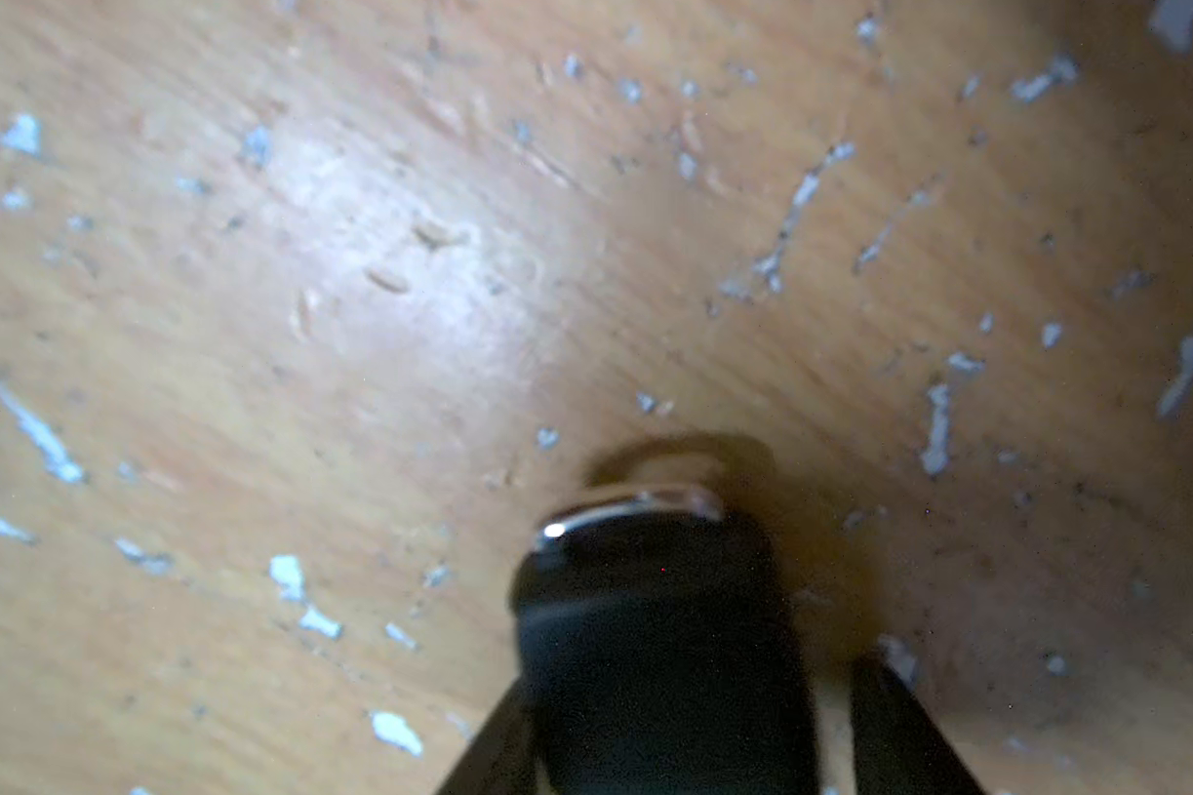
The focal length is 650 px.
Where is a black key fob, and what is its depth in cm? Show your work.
Position in the image: (658, 647)
Endpoints: (540, 750), (806, 680)
Span in the image = √((806 − 540)² + (750 − 680)²) = 275 px
True span ≈ 3.2 cm
Depth = focal length × true span ÷ span in the image = 650 × 3.2 ÷ 275 = 7.6 cm
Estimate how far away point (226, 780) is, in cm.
10.4
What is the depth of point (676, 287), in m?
0.075
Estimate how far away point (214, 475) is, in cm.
8.5
